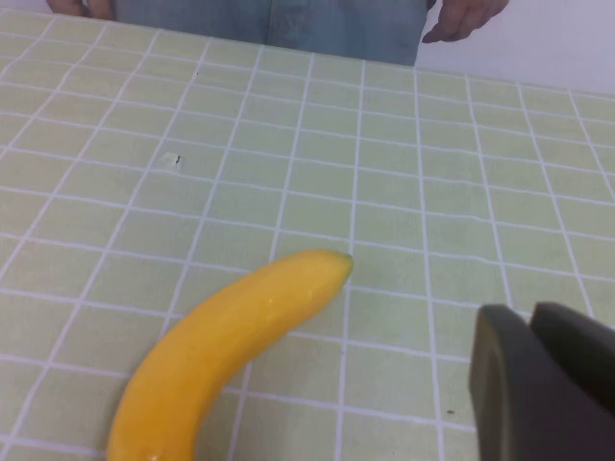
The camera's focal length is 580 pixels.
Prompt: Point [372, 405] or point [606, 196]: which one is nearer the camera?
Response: point [372, 405]

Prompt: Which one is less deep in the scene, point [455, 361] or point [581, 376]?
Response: point [581, 376]

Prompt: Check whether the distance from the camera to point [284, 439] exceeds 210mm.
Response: yes

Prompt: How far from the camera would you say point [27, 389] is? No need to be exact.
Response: 284mm

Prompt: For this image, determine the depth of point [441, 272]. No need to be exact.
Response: 383mm

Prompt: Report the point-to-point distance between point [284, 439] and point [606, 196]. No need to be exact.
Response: 342mm

